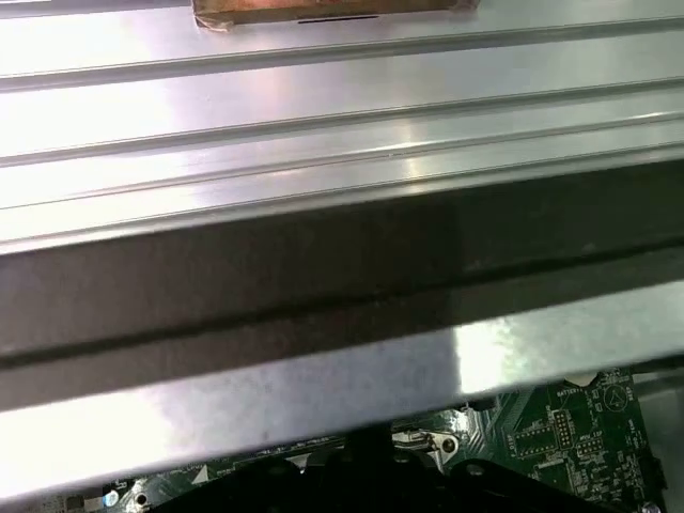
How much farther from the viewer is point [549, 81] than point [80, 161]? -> 1.5 inches
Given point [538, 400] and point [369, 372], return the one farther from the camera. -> Point [538, 400]
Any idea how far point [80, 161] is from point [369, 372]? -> 8.5 inches
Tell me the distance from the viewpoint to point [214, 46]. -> 8.6 inches
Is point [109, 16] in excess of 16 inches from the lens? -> No
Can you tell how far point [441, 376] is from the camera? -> 1.4 inches
